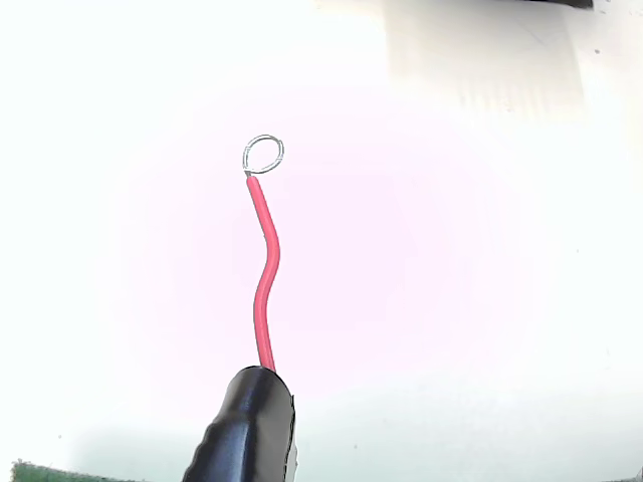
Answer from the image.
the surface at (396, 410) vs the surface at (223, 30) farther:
the surface at (223, 30)
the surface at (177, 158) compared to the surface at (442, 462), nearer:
the surface at (442, 462)
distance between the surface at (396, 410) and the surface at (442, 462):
2.5 cm
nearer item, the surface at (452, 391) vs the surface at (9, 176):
the surface at (452, 391)
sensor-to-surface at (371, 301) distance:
24.6 cm
